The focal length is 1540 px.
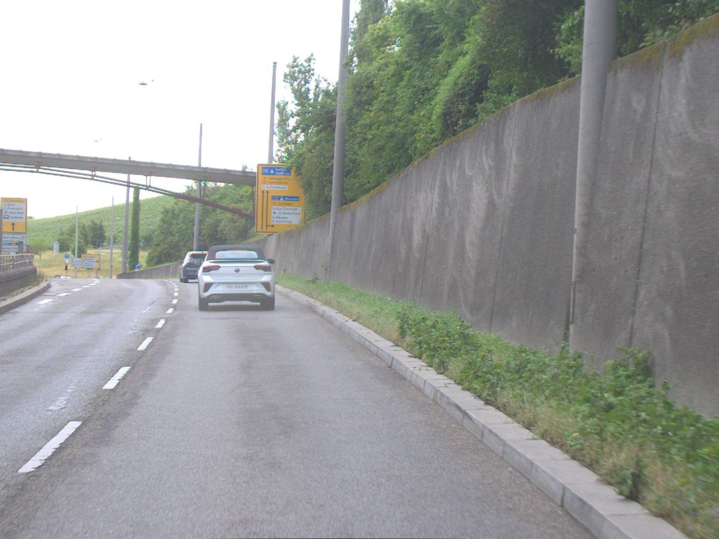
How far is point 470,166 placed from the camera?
85.5 feet

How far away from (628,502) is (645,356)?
4.50 meters

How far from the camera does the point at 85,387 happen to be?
16.8 m

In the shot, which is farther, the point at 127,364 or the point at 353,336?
the point at 353,336

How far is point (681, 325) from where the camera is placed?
1236cm

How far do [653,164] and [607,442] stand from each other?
490 centimetres

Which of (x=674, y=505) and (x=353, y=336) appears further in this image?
(x=353, y=336)

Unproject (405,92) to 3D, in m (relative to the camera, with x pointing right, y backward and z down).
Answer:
(1.34, -45.01, -5.15)

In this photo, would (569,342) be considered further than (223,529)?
Yes

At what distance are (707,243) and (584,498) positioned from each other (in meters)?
3.79

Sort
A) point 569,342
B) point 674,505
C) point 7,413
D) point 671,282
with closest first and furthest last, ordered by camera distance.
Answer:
point 674,505 → point 671,282 → point 7,413 → point 569,342

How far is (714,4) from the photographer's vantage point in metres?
17.5

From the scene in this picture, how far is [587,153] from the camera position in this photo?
1699 cm

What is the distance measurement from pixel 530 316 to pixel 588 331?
318 cm

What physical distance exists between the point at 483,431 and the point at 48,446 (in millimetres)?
3489

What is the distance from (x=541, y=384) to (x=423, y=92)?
28.4 metres

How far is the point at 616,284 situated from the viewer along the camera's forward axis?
14827 mm

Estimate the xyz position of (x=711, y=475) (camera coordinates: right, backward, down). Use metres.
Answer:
(1.97, -8.67, 1.15)

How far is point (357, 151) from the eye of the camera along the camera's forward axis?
49229mm

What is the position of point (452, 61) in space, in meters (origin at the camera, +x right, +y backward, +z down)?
(2.33, -38.63, -5.19)

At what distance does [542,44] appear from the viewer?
26.0 m

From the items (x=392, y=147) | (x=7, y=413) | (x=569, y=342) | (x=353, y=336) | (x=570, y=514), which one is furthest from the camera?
(x=392, y=147)

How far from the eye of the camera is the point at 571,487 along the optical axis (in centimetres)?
919
